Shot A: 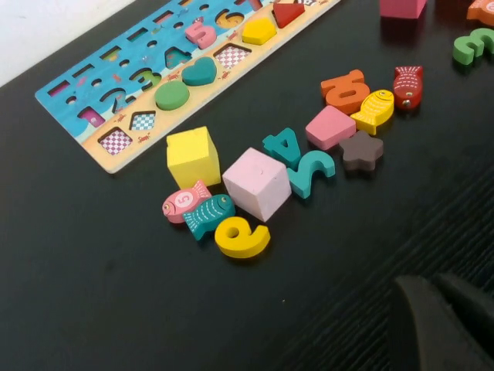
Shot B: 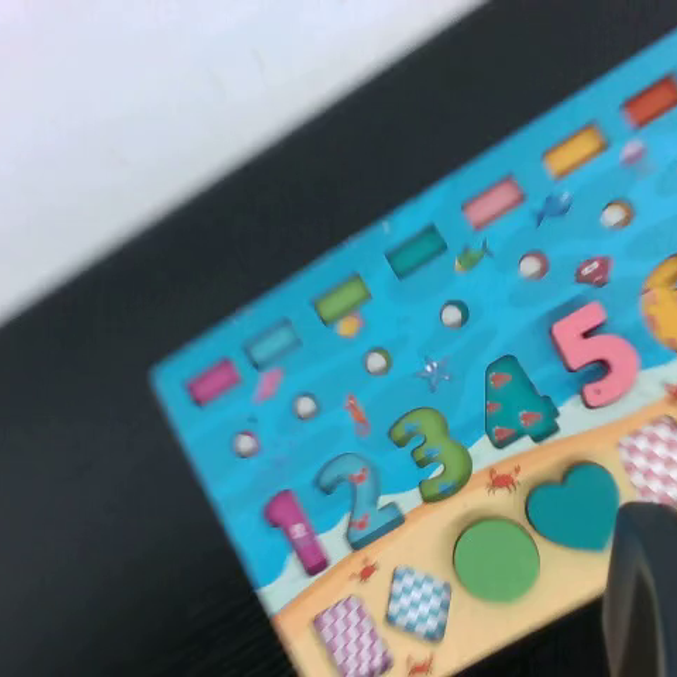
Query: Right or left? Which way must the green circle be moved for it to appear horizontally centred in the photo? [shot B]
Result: left
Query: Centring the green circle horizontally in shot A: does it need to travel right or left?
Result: right
